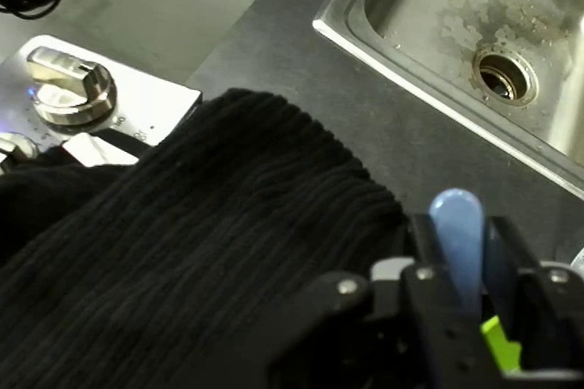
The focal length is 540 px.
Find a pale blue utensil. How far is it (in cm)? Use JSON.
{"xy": [461, 261], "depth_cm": 15.9}
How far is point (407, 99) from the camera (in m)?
0.558
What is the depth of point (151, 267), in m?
0.200
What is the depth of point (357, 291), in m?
0.116
